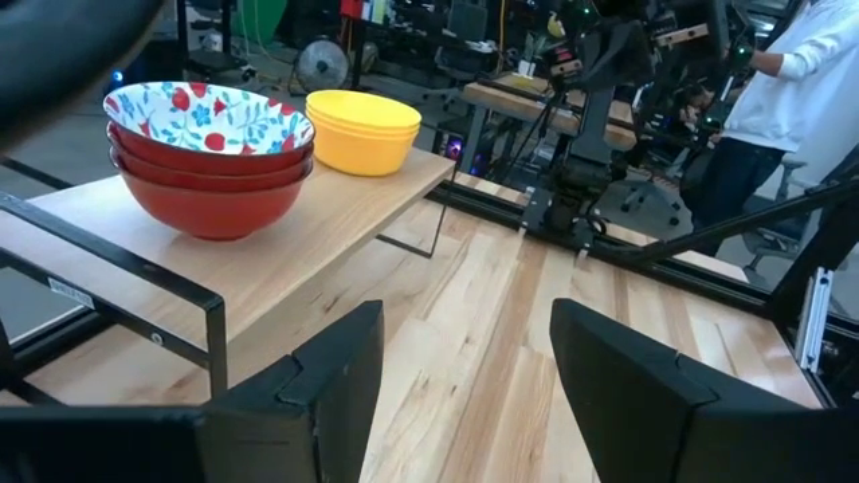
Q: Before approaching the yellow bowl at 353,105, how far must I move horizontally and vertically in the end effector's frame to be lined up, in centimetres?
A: 9.9 to the left, 3.7 up
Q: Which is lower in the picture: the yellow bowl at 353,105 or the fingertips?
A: The fingertips
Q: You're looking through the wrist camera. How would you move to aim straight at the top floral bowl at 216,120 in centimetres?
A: 17.0 to the left, 3.4 up
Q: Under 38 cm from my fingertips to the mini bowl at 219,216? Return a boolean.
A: True
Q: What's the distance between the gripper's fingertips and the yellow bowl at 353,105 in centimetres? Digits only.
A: 42.1
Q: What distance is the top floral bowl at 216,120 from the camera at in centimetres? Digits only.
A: 31.9
